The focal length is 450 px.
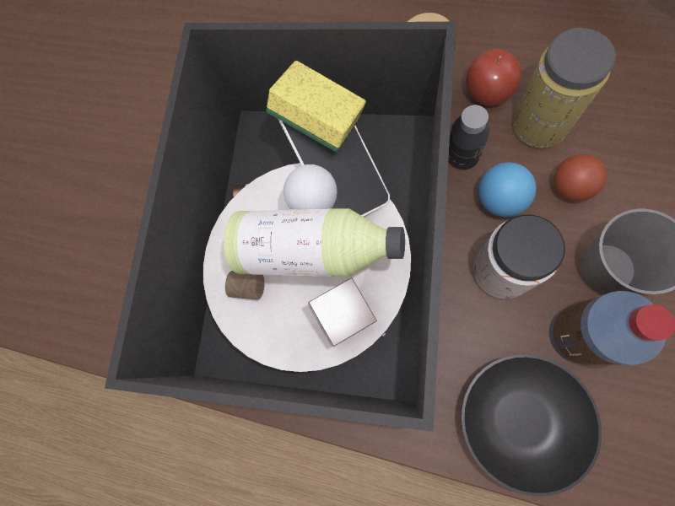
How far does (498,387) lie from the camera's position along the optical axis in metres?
0.521

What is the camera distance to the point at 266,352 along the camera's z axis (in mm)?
506

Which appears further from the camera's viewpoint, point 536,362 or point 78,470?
point 78,470

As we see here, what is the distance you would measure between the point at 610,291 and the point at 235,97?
53.7cm

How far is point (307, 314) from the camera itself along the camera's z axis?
523 millimetres

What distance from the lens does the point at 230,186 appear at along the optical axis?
0.634 meters

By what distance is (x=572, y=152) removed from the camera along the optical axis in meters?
0.584

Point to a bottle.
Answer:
(611, 330)

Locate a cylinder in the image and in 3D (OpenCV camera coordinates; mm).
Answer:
[245,286], at (-105, 38, 507)

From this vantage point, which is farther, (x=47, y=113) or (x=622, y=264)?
(x=47, y=113)

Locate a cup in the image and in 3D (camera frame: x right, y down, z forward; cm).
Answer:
[632,255], at (35.3, 0.3, 53.3)

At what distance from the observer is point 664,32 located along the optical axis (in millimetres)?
608

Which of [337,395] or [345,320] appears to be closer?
[345,320]

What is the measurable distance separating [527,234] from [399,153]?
0.760ft

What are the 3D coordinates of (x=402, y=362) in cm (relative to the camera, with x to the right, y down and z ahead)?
(7.9, 13.4, 54.6)

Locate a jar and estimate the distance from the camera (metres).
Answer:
(563, 86), 0.469 metres

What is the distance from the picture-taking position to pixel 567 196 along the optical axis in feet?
1.782

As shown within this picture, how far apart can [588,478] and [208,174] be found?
22.49 inches

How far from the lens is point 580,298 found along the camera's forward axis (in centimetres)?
53.9

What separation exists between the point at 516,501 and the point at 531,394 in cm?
97.6

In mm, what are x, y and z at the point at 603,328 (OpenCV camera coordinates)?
(246, 70, 411)
